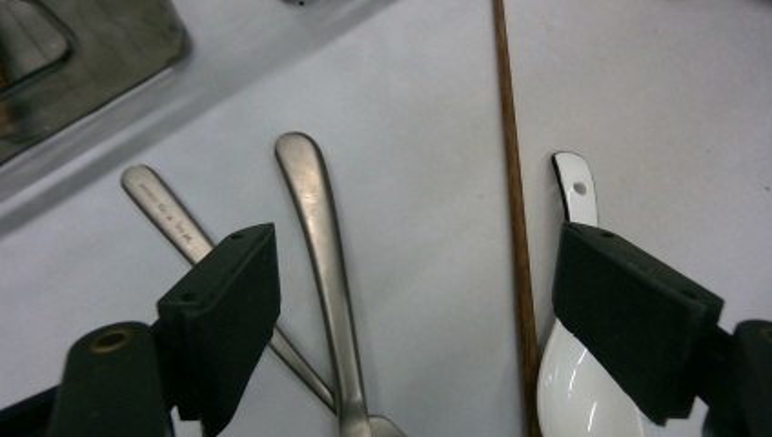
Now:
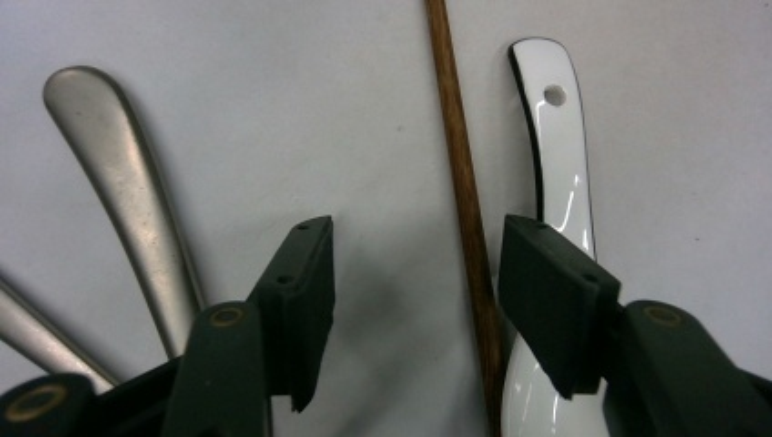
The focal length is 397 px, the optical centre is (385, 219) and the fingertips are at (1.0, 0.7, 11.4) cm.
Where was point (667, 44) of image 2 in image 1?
[648, 166]
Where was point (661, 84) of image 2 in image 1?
[645, 190]
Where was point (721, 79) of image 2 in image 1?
[682, 191]
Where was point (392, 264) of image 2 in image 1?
[467, 281]
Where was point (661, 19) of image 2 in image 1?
[645, 150]
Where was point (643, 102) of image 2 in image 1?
[633, 200]
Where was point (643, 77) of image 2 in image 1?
[633, 184]
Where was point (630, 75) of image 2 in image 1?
[625, 182]
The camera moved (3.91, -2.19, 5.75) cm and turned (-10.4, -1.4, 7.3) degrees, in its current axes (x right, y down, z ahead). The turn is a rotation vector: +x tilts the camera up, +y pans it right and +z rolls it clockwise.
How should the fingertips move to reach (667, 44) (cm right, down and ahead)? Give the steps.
Same point in image 1: (648, 166)
Lens distortion: small
Corrected for the turn = (648, 166) rotated by (10.4, 1.4, -7.3) degrees = (662, 52)
Shift in y = 52 - 44 = 8 px, too small to triangulate
Depth by eye ≈ 12.0 cm
Right of the camera = (x - centre x) · depth / focal length = (667 - 385) · 12.0 / 397 = 8.5 cm
Down from the camera = (y - centre y) · depth / focal length = (44 - 219) · 12.0 / 397 = -5.3 cm
From the fingertips = (right, down, depth) - fingertips = (8.5, -5.3, 12.0) - (1.0, 0.7, 11.4) = (7.5, -6.0, 0.6) cm
Between the fingers? no
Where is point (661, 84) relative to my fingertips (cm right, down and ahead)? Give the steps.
Same point in image 1: (645, 190)
Lens distortion: small
Corrected for the turn = (645, 190) rotated by (10.4, 1.4, -7.3) degrees = (659, 79)
Shift in y = 79 - 84 = -5 px, too small to triangulate
Depth by eye ≈ 12.0 cm
Right of the camera = (x - centre x) · depth / focal length = (661 - 385) · 12.0 / 397 = 8.3 cm
Down from the camera = (y - centre y) · depth / focal length = (84 - 219) · 12.0 / 397 = -4.1 cm
From the fingertips = (right, down, depth) - fingertips = (8.3, -4.1, 12.0) - (1.0, 0.7, 11.4) = (7.3, -4.8, 0.6) cm
Between the fingers? no
